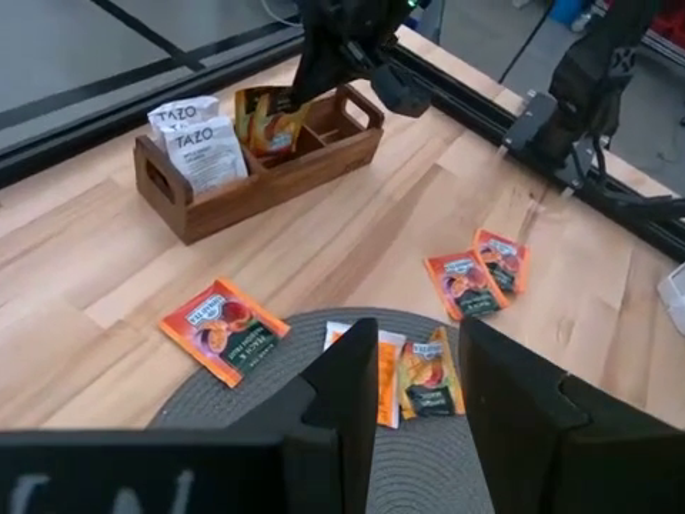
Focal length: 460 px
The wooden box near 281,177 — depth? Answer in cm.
43.0 centimeters

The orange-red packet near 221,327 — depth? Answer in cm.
35.4 centimeters

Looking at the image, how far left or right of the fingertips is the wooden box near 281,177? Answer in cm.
10.2 centimeters to the left

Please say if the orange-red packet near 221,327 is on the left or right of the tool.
left

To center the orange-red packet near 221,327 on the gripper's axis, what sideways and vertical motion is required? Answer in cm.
13.2 centimeters to the left, 11.4 centimeters down

